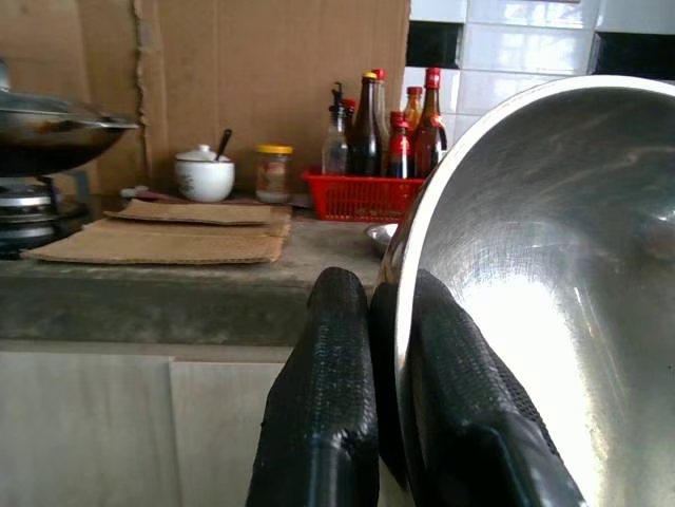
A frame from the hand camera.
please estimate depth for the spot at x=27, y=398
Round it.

about 49 cm

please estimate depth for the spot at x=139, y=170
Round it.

about 99 cm

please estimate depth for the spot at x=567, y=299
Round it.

about 14 cm

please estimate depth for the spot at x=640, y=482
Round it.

about 12 cm

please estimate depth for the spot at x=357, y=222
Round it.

about 82 cm

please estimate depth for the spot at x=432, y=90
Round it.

about 80 cm

